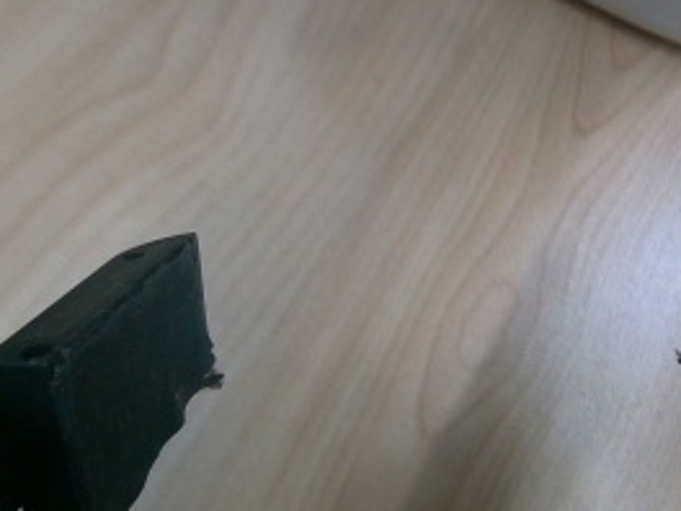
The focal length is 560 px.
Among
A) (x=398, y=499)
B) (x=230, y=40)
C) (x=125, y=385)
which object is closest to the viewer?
(x=125, y=385)

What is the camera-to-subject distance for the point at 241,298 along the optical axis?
14.4 centimetres

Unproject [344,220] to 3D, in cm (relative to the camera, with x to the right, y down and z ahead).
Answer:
(0.1, -0.9, 15.1)

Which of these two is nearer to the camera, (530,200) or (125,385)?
(125,385)

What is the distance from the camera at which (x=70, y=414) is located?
0.066m

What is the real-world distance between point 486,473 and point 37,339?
100mm

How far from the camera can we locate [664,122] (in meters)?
0.160

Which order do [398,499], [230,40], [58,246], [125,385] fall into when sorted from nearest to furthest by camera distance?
[125,385]
[398,499]
[58,246]
[230,40]

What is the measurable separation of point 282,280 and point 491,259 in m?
0.055

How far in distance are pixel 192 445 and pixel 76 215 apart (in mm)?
68

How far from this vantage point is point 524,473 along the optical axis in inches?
5.03

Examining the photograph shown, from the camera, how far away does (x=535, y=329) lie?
0.139 metres

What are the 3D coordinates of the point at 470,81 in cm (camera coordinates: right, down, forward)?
(4.0, -5.3, 16.5)

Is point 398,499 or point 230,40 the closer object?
point 398,499

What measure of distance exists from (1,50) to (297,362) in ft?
0.422

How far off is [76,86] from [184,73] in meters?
0.031

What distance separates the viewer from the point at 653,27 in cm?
16.3

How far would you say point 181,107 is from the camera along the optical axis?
0.164 m

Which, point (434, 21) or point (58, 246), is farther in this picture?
point (434, 21)

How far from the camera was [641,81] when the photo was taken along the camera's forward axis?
0.165m

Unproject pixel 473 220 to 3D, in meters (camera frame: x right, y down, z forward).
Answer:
(0.036, -0.010, 0.150)

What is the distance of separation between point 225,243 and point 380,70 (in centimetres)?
6.9

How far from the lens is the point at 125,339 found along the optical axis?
0.250 ft
